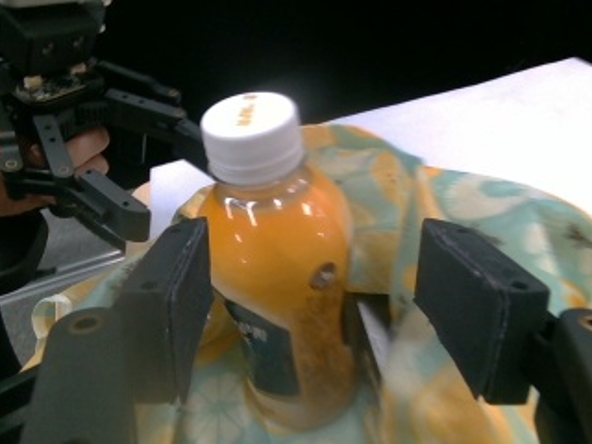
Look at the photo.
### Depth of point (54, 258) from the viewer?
roughly 1409 millimetres

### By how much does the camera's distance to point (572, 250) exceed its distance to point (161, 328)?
roughly 103 millimetres

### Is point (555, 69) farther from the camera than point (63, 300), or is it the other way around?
point (555, 69)

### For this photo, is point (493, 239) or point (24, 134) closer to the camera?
point (493, 239)

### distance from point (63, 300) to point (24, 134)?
roughly 96 millimetres

